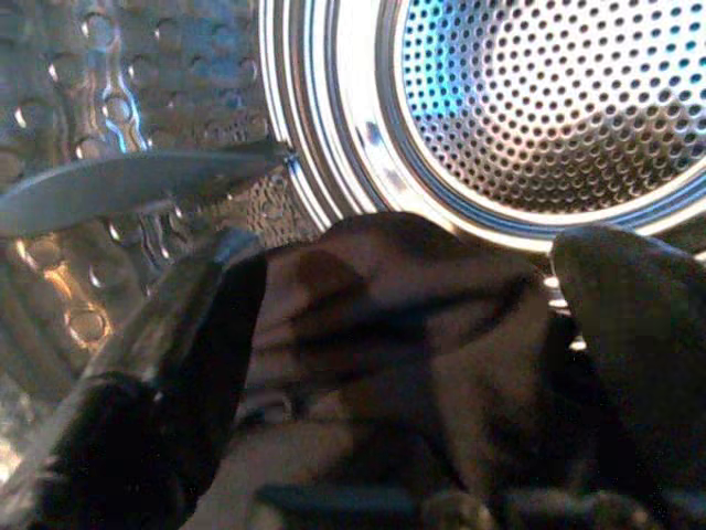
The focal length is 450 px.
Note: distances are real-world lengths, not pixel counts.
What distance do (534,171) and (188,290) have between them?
0.446 meters

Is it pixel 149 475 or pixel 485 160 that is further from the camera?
pixel 485 160

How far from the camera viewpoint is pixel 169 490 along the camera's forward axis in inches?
2.42

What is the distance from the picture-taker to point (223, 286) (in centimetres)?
6.9

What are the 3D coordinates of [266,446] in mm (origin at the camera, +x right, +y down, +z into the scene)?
(-20, 44, 105)

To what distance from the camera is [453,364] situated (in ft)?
0.386

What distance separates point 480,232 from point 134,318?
1.437 feet

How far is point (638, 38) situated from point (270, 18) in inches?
13.27

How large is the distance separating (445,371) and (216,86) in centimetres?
41.8

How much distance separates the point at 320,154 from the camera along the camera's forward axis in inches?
20.00

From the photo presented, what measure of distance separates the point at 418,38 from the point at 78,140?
340mm

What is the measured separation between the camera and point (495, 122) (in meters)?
0.457

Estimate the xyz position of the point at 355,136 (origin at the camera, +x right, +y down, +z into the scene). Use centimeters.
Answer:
(0.3, -14.2, 51.2)

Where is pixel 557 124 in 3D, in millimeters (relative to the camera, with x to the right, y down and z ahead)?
(196, -131, 427)

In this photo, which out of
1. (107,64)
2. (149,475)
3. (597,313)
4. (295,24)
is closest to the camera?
(149,475)

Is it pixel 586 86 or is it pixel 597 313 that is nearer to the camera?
pixel 597 313

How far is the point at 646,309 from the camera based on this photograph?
7.1 cm

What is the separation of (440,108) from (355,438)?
1.442 feet

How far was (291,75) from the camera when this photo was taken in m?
0.479

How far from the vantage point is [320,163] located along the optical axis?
50.9 cm

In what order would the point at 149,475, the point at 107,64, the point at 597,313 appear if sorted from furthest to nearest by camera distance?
the point at 107,64, the point at 597,313, the point at 149,475

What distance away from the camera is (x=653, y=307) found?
6.9 centimetres
